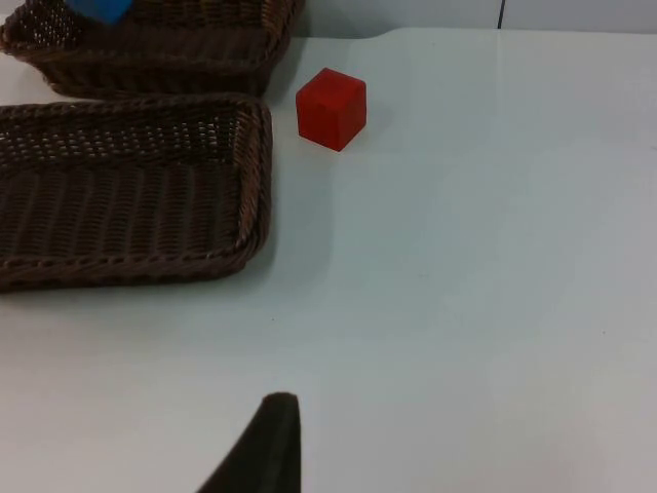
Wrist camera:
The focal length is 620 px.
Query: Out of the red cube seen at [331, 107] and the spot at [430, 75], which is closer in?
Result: the red cube seen at [331, 107]
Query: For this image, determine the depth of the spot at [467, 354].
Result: 443 millimetres
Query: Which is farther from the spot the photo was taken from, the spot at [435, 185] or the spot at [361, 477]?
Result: the spot at [435, 185]
